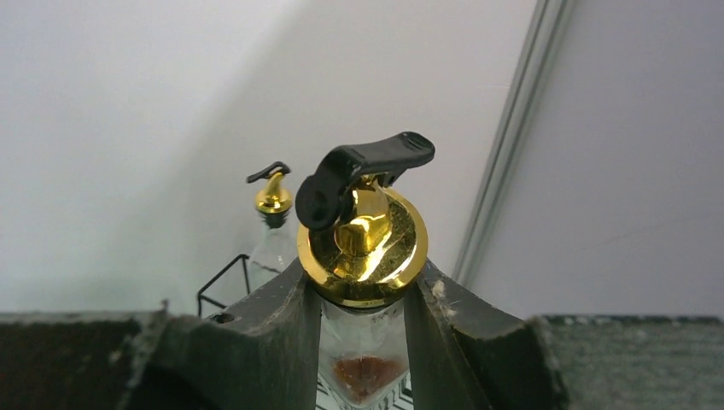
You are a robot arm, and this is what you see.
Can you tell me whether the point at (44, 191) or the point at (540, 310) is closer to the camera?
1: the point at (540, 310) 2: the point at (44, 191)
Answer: 2: the point at (44, 191)
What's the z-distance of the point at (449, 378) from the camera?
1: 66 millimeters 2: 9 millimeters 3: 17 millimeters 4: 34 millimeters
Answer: 1: 66 millimeters
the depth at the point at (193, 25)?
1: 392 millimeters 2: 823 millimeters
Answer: 1: 392 millimeters
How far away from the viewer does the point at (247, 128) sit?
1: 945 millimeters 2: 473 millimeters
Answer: 2: 473 millimeters
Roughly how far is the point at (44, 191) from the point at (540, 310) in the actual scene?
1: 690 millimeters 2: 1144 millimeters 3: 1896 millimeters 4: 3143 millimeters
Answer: 1: 690 millimeters
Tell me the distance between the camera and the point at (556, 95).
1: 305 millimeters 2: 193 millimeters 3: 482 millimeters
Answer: 3: 482 millimeters
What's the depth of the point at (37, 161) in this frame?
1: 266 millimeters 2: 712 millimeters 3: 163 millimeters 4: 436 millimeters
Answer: 4: 436 millimeters
